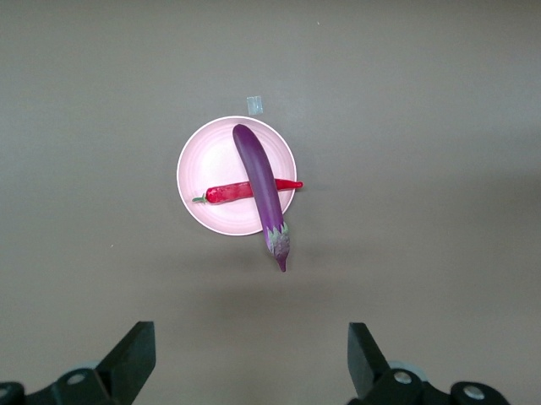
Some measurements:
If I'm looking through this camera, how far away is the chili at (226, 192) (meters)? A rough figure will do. 0.55 m or so.
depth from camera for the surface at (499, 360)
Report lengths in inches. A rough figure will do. 24 in from the camera.
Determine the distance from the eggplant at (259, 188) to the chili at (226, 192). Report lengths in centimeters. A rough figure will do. About 7 cm.
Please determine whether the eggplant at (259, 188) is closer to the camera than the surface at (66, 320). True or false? true
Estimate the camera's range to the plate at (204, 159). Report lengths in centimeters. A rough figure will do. Estimated at 55 cm.
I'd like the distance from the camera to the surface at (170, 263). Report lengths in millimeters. 582 mm.
